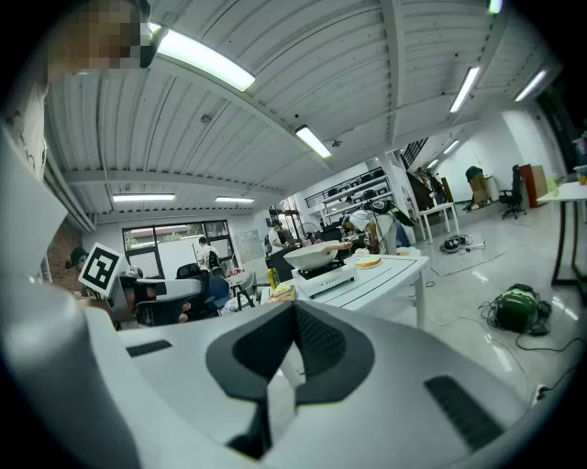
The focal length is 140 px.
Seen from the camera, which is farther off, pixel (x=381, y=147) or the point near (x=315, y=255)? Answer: Pixel (x=381, y=147) is further.
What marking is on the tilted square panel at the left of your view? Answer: It has a black-and-white square fiducial marker printed on it.
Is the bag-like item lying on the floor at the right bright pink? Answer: No, it's green.
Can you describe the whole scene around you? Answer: You are in a bright, open workspace with a white ribbed ceiling, strip lights and a shiny pale floor. A white table ahead holds a bowl on a white device, with people, shelves and more furniture further back. Cables and a few items lie on the floor to the right, and your dark gripper jaws are in the foreground.
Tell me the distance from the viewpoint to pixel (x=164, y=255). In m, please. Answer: About 3.14 m from the camera.
